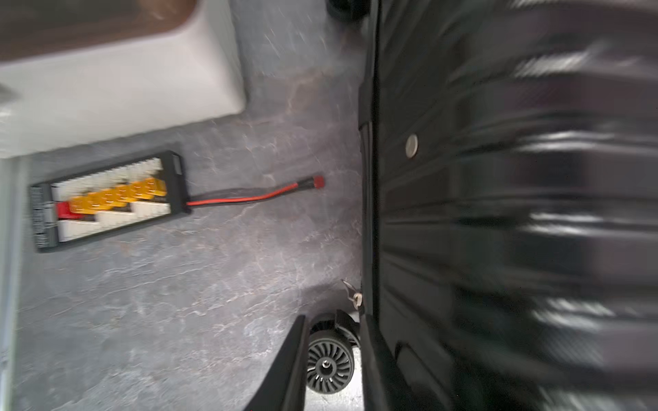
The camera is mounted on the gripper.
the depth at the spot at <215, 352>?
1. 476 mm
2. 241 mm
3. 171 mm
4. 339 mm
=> 2
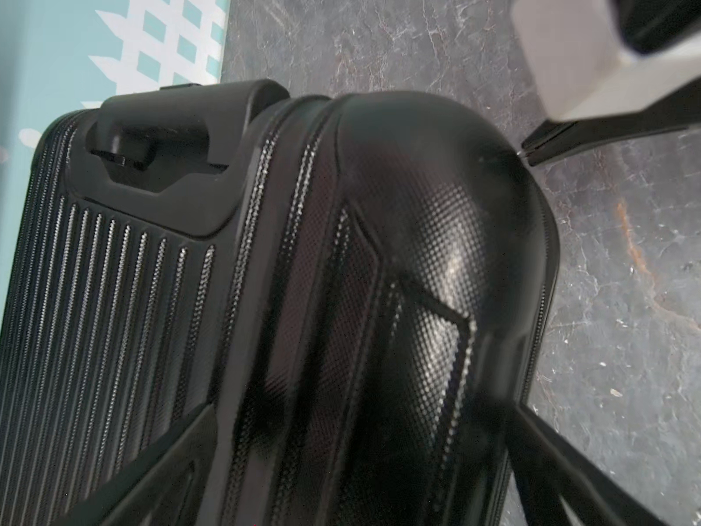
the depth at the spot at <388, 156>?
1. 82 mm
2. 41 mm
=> 1
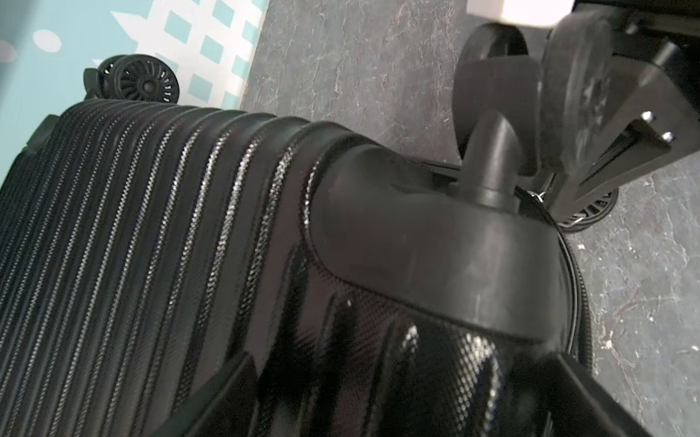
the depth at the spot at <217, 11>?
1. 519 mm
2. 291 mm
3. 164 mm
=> 1
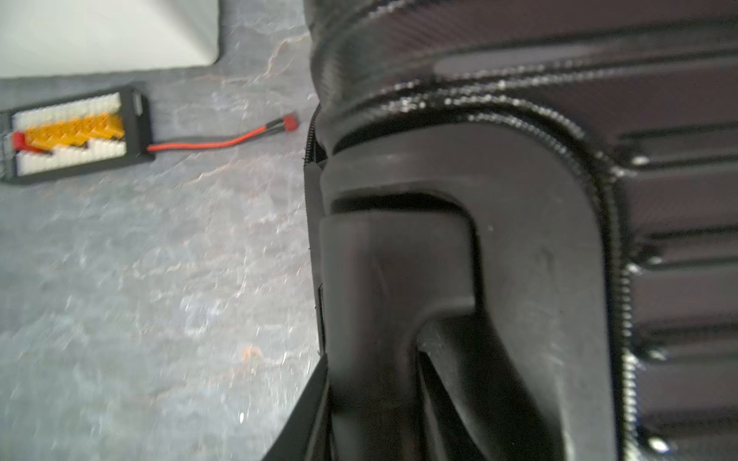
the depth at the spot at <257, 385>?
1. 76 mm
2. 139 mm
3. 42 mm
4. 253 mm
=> 4
